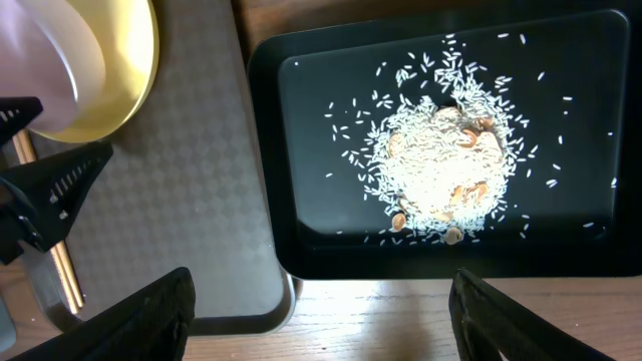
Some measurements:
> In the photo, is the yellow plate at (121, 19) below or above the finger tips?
In the photo, the yellow plate at (121, 19) is above the finger tips.
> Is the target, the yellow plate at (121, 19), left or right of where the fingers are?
My answer: left.
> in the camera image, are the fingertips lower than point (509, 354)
No.
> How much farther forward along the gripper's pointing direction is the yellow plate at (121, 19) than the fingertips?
Estimated 0.232 m.
